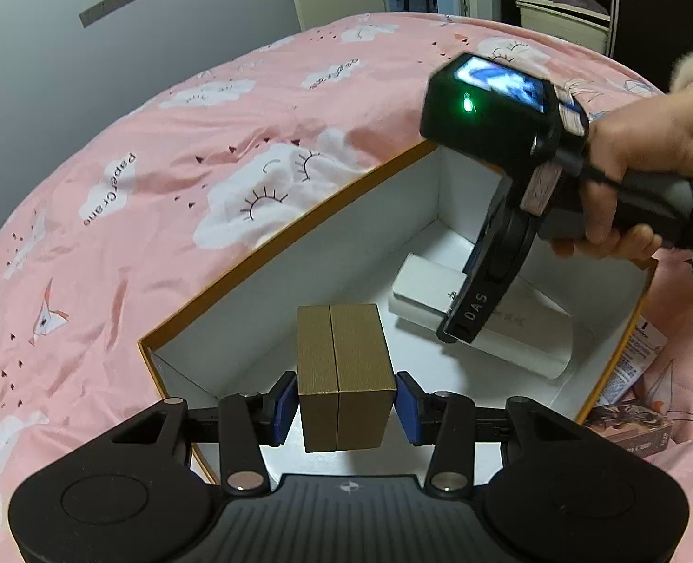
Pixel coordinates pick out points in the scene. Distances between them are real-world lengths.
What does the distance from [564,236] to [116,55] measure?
201.8cm

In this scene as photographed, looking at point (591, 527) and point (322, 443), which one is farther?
point (322, 443)

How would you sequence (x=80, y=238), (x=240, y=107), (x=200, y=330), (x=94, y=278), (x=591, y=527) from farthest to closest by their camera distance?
(x=240, y=107) > (x=80, y=238) > (x=94, y=278) > (x=200, y=330) > (x=591, y=527)

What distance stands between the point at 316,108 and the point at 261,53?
85.0 centimetres

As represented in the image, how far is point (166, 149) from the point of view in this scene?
1.783 ft

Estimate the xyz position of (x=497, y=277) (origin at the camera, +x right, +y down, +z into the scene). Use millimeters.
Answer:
(78, -3, 168)

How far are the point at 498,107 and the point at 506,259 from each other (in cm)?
7.4

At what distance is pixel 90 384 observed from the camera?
29.6cm

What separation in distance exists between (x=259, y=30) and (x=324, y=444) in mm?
2220

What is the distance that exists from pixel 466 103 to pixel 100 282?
0.468 m

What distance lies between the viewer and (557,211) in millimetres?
161

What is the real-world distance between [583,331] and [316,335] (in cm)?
26.4

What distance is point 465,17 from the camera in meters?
0.800

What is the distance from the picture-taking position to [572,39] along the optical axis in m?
1.268

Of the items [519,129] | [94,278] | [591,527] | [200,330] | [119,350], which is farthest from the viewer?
[94,278]

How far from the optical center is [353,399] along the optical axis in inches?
5.30

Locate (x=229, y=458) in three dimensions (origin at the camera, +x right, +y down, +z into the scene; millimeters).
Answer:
(-26, 38, 66)

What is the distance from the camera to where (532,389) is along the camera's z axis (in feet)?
0.823

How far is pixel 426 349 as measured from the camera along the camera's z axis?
29.3 cm

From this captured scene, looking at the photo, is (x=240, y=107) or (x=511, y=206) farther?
(x=240, y=107)

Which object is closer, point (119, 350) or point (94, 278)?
point (119, 350)

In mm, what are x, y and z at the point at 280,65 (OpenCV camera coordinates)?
(-188, -614, 834)

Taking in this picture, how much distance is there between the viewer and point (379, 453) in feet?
0.798
